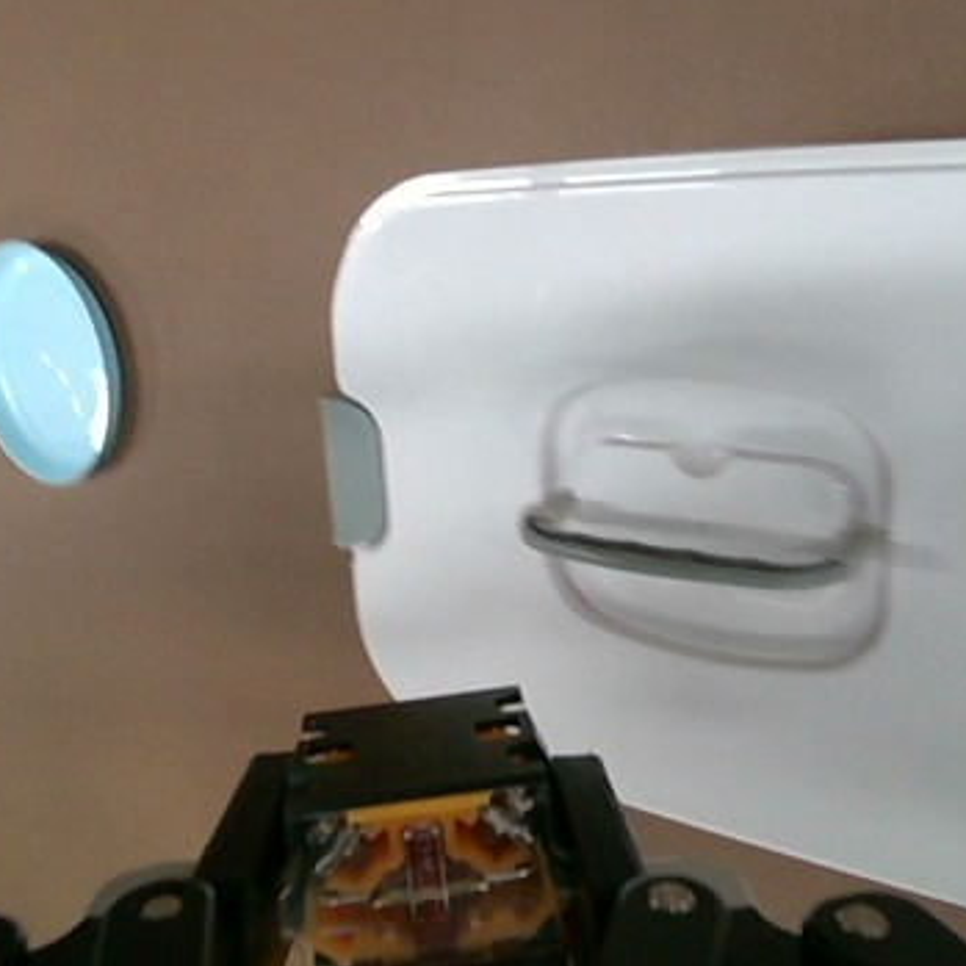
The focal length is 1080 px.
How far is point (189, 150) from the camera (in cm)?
69.1
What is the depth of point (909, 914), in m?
0.111
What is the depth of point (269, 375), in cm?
69.2
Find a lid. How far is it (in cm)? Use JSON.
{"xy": [820, 466], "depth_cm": 33.4}
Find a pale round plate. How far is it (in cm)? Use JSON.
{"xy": [40, 344], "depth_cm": 82.8}
